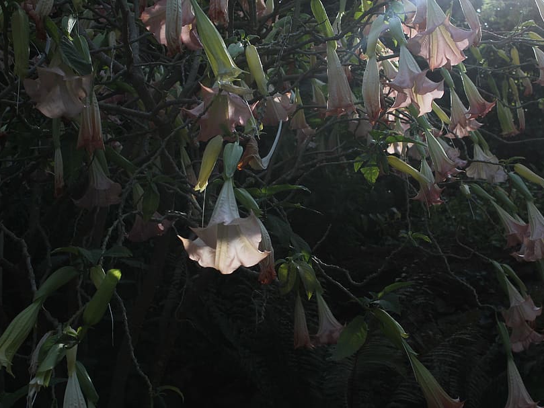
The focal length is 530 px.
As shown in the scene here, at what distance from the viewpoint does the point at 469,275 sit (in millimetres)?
3383

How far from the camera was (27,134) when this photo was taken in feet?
5.47

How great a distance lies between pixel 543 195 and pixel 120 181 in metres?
3.20

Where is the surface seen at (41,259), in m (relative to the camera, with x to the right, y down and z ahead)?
(-1.33, 0.32, 3.06)

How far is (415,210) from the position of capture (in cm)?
431

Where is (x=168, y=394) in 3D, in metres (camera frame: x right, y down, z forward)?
(-0.54, 1.00, 2.76)

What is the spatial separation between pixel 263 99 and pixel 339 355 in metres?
0.64

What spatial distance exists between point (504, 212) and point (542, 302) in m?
1.03

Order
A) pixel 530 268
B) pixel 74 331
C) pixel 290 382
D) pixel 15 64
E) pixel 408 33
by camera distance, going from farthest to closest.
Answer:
pixel 530 268 > pixel 290 382 > pixel 408 33 > pixel 15 64 > pixel 74 331

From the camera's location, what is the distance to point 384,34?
1.94 metres

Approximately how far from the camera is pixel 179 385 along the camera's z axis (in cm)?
285

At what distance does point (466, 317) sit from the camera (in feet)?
8.40

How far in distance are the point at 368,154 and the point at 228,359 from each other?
157cm

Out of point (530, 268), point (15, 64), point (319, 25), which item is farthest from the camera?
point (530, 268)

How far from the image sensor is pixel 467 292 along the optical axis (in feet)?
11.0

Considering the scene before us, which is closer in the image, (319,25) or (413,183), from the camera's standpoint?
(319,25)

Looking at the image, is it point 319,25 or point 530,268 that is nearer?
point 319,25

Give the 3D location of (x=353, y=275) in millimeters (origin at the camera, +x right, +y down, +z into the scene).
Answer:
(515, 456, 3347)

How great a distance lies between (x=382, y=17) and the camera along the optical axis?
1273 mm

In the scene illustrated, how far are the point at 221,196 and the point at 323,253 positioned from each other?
255 centimetres

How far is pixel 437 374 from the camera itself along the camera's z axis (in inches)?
92.9

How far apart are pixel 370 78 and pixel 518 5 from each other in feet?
16.7
